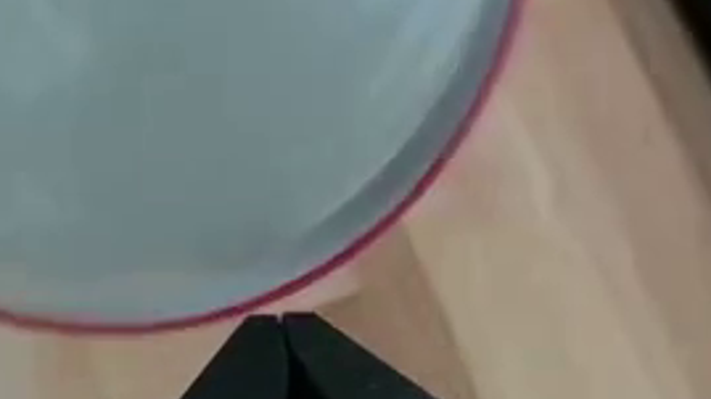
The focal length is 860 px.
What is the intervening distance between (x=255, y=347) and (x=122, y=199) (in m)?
0.022

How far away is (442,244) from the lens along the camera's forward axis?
250 mm

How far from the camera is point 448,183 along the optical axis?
25.4 centimetres

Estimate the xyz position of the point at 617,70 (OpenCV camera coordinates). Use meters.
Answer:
(0.077, -0.039, 0.273)

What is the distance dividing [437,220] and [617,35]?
8.2 centimetres

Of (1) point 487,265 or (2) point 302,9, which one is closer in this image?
(2) point 302,9

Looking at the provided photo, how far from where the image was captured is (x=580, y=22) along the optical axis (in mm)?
274

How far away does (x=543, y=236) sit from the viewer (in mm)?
257

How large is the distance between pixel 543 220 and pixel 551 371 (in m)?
0.042

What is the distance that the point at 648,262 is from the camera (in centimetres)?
26.2

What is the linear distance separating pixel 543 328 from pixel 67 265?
0.600ft

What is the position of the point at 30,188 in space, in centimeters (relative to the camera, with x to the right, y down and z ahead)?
(-3.5, -0.1, 8.8)

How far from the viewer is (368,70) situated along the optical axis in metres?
0.094

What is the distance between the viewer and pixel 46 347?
0.729 feet

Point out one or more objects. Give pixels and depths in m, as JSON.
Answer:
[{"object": "bulb", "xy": [64, 1], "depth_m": 0.089}]

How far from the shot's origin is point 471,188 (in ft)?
0.838

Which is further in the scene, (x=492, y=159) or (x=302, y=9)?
(x=492, y=159)
